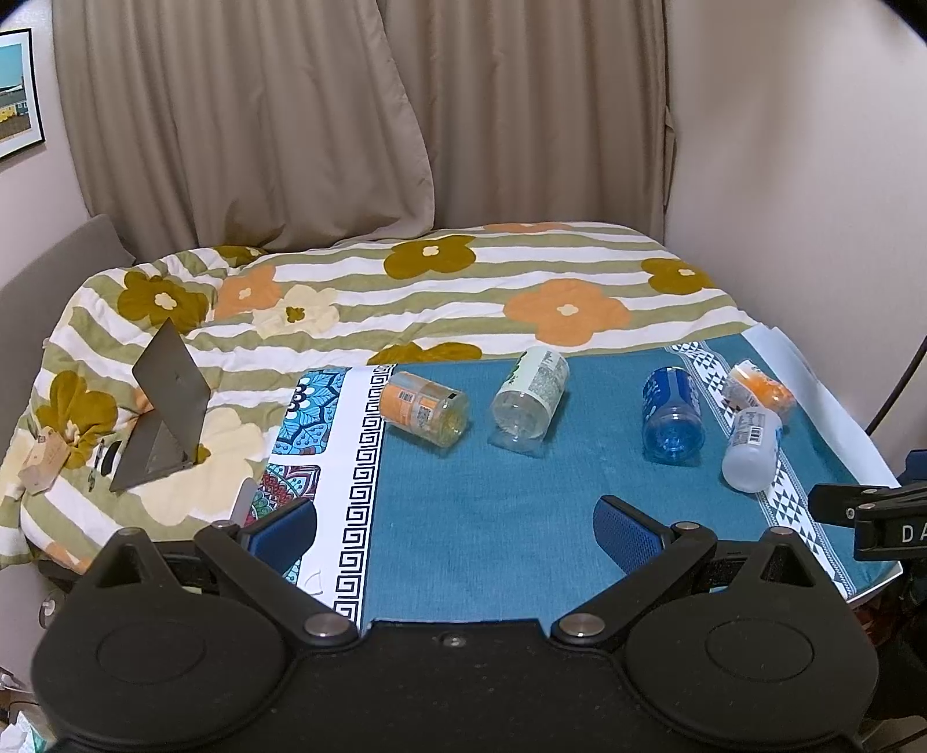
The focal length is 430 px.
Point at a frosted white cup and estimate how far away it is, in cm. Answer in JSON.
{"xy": [751, 449], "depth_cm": 33.1}
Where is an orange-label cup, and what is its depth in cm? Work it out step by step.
Position in the image: (426, 409)
Edges: (382, 392), (466, 426)
Apparent span = √((466 − 382)² + (426 − 392)²) = 91 px
Physical span ≈ 9.2 cm
Depth = focal length × physical span / apparent span = 430 × 9.2 / 91 = 43.5 cm
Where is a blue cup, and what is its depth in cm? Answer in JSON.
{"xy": [672, 415], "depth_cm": 36.6}
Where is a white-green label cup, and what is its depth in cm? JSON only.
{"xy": [530, 397], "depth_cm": 40.4}
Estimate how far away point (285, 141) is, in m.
1.07
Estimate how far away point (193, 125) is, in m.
0.97
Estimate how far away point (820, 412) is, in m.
0.37
